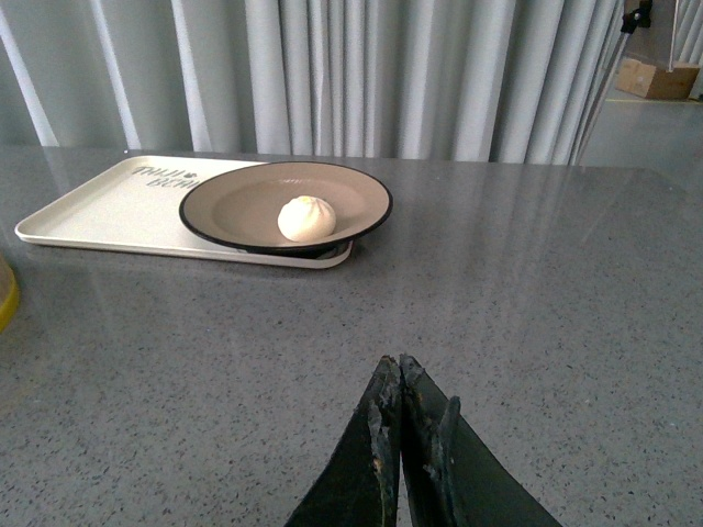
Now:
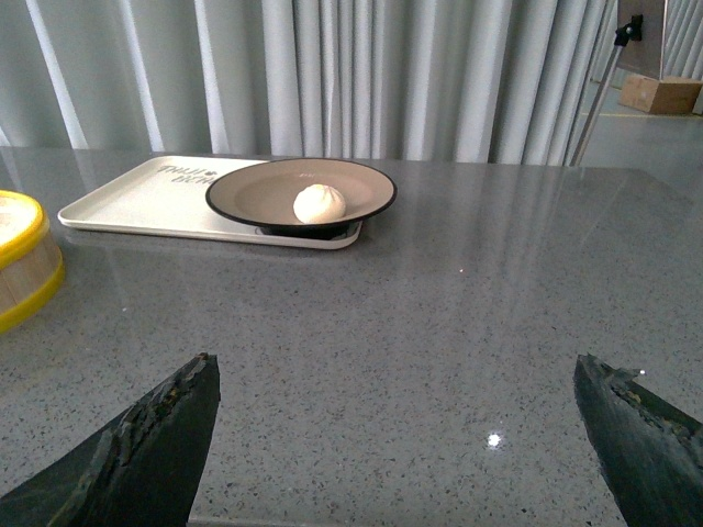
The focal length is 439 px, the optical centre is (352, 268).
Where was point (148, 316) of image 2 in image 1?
[111, 356]
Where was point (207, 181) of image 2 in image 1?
[185, 185]
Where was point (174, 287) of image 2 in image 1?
[142, 317]
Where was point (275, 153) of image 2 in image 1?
[261, 151]
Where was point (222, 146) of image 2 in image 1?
[204, 143]
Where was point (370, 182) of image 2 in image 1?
[363, 191]
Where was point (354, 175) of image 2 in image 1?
[345, 181]
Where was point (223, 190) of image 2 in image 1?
[199, 203]
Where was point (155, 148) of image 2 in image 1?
[131, 146]
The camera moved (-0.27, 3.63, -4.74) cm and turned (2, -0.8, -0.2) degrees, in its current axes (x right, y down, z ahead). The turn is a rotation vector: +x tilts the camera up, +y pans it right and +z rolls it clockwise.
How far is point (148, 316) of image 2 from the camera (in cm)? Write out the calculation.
Same point in image 1: (111, 356)
Lens distortion: small
Corrected for the turn = (111, 356) rotated by (-2, 0.8, 0.2) degrees = (117, 370)
Parallax in y = 370 - 316 = 54 px
Pixels from centre = 370 - 268 = 102 px
Depth = (focal length * move down - pixels from centre * move ahead) / parallax = (439 * 3.63 - 102 * (-4.74)) / 54 = (1593.57 - (-483.48)) / 54 = 2077.05 / 54 = 38.5 cm
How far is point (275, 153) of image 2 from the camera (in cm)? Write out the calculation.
Same point in image 1: (261, 151)
Lens distortion: small
Corrected for the turn = (261, 151) rotated by (-2, 0.8, 0.2) degrees = (269, 167)
Parallax in y = 167 - 153 = 14 px
Pixels from centre = 167 - 268 = -101 px
Depth = (focal length * move down - pixels from centre * move ahead) / parallax = (439 * 3.63 - (-101) * (-4.74)) / 14 = (1593.57 - 478.74) / 14 = 1114.83 / 14 = 79.6 cm
